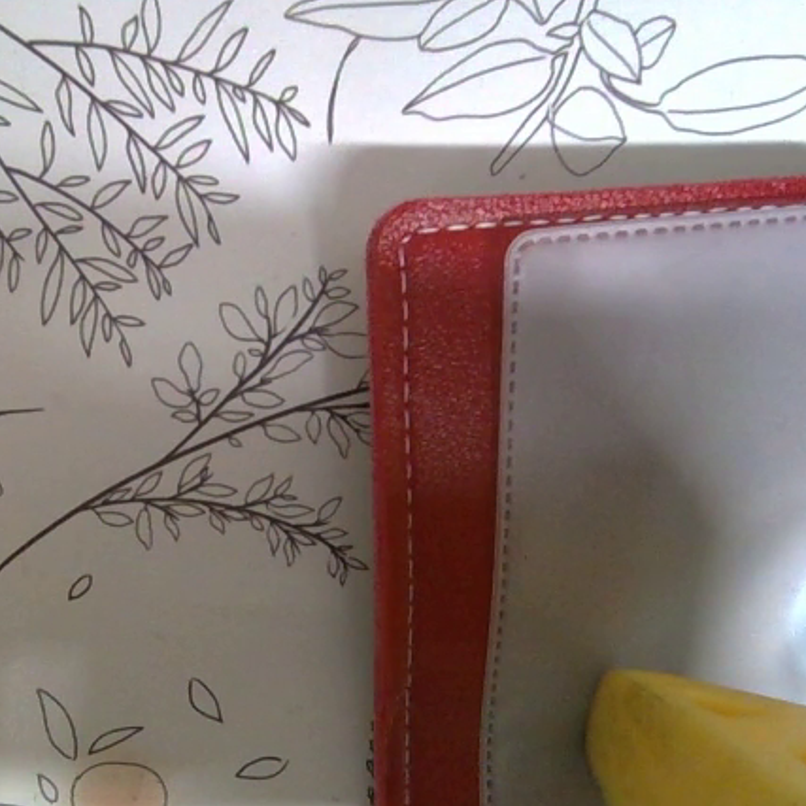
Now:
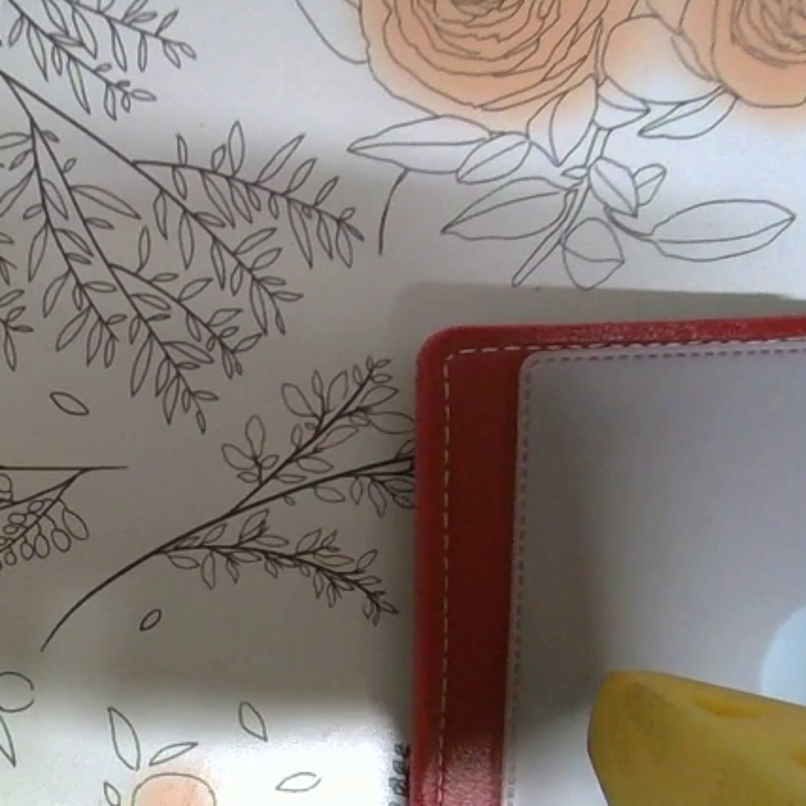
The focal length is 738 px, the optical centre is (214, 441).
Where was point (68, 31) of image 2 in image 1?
out of view
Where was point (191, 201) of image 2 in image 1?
[100, 87]
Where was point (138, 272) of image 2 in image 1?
[42, 177]
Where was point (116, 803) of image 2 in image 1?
[52, 797]
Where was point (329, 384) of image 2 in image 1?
[275, 301]
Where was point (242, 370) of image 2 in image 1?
[171, 289]
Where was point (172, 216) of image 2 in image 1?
[79, 106]
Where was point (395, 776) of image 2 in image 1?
[372, 758]
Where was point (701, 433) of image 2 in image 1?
[723, 340]
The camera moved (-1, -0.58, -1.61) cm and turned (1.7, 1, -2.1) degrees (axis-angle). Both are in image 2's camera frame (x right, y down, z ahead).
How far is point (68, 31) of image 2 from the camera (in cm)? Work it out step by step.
Same point in image 1: out of view, so can't triangulate
Depth ≈ 9.9 cm
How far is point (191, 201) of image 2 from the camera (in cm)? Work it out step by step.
Same point in image 1: (100, 87)
Lens distortion: small
With the camera's turn undone = (100, 87) rotated by (-1.7, -1, 2.1) degrees = (101, 109)
Disparity in y = 109 - 201 = -92 px
Pixels from centre = 109 - 441 = -332 px
Depth = (focal length · move down - pixels from centre · move ahead) / disparity = (738 · (-0.58) - (-332) · (-1.61)) / (-92) = (-428.04 - 534.52) / (-92) = -962.56 / (-92) = 10.5 cm
